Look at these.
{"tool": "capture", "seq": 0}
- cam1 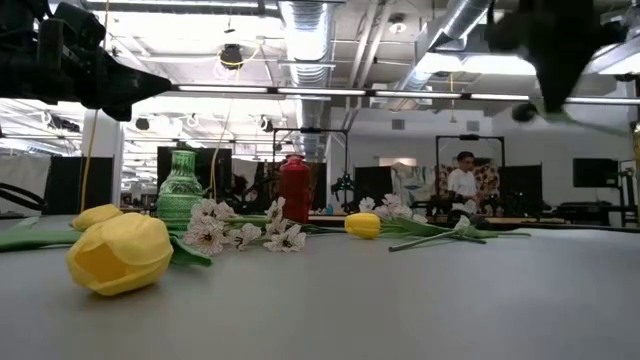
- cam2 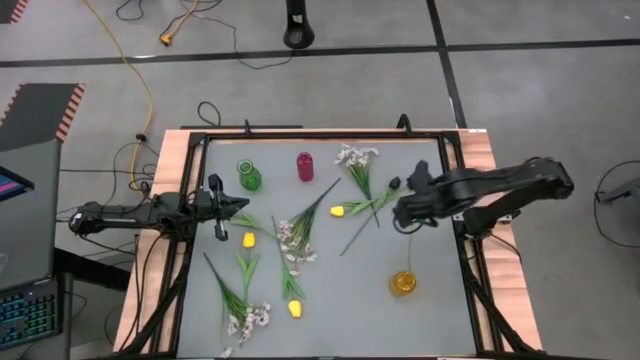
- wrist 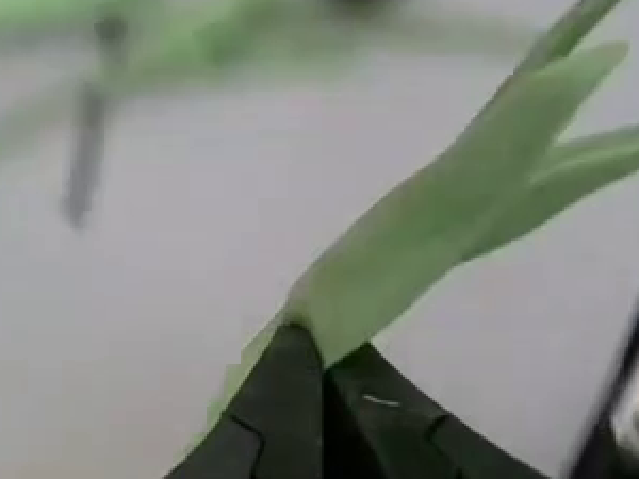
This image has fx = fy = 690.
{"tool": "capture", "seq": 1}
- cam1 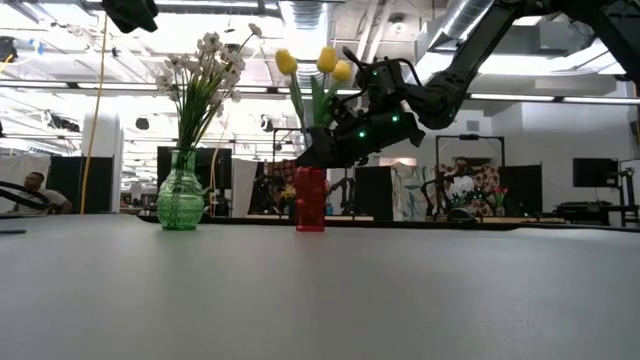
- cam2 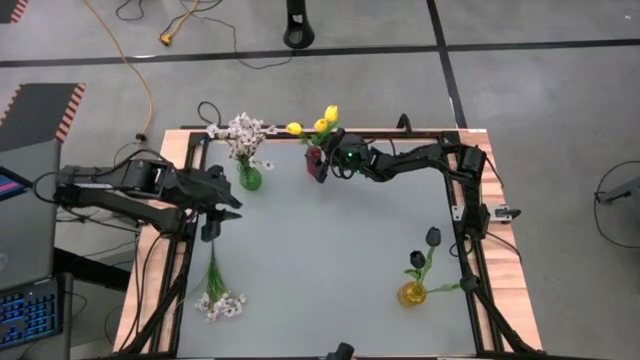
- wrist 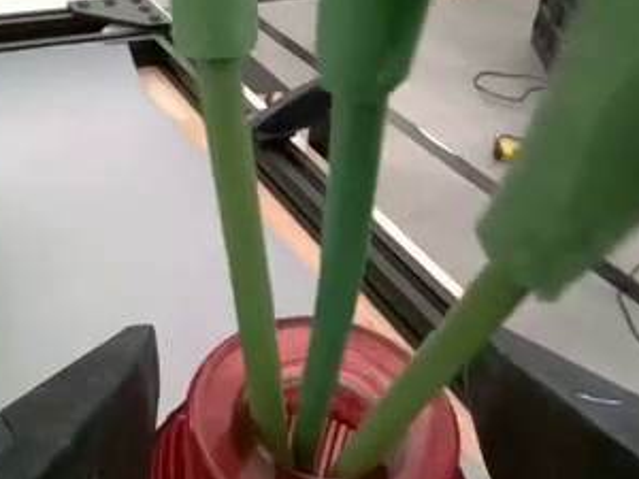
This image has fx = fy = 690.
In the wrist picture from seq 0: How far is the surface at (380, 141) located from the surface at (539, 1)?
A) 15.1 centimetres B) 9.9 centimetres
B) 9.9 centimetres
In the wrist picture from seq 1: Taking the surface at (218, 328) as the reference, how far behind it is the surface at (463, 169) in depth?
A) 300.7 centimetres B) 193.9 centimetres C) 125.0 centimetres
B) 193.9 centimetres
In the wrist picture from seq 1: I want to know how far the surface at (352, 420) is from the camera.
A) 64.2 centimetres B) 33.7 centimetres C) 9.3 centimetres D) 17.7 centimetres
C) 9.3 centimetres
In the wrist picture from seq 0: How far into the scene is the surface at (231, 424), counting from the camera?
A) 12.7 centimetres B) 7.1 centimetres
B) 7.1 centimetres
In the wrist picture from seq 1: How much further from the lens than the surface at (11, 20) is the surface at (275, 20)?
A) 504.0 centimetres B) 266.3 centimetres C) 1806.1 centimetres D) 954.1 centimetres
B) 266.3 centimetres
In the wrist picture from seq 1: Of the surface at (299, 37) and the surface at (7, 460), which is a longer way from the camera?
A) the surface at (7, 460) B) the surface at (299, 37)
B) the surface at (299, 37)
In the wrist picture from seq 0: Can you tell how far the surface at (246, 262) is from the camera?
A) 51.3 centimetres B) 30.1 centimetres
B) 30.1 centimetres
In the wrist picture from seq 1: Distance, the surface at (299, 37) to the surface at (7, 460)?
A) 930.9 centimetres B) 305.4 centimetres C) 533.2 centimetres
B) 305.4 centimetres
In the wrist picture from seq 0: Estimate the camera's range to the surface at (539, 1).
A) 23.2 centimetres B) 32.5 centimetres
B) 32.5 centimetres
